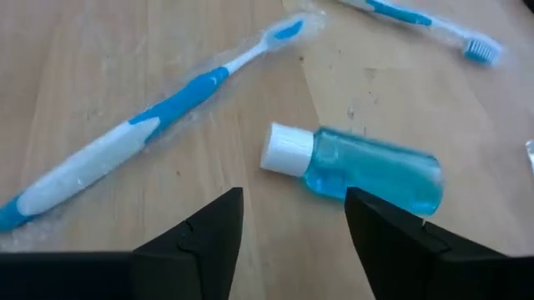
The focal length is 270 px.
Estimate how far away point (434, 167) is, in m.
0.132
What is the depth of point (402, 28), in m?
0.223
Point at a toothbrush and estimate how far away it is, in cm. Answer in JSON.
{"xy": [92, 162], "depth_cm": 10.7}
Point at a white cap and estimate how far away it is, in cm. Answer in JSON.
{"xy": [288, 146], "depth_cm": 12.2}
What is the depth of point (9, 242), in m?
0.097
